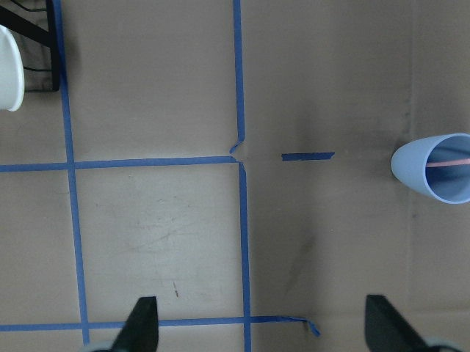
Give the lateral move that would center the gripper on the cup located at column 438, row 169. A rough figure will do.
0.26 metres to the right

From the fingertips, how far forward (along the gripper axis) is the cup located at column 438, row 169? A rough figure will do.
0.31 metres

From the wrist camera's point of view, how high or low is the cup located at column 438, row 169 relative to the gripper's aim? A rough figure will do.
0.04 metres up

